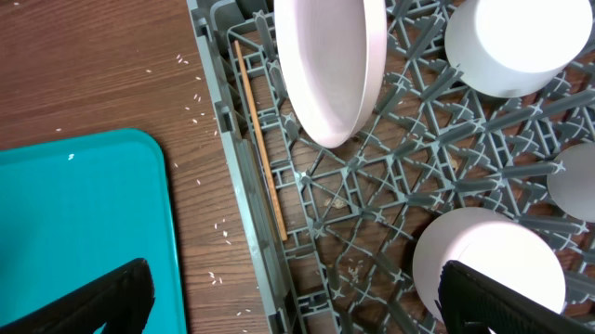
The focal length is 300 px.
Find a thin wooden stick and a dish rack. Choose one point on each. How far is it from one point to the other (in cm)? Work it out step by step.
Thin wooden stick: at (238, 51), depth ≈ 35.8 cm
Dish rack: at (453, 148), depth ≈ 33.3 cm
Offset in the image plane ≈ 26.9 cm
Depth offset = 35.8 - 33.3 = 2.5 cm
Distance = sqrt(offset in the image plane^2 + depth offset^2) = sqrt(26.9^2 + 2.5^2) = 27.0 cm
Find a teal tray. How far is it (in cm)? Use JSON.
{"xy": [85, 210], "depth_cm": 37.3}
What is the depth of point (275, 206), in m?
0.333
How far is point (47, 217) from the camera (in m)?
0.376
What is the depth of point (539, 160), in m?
0.325
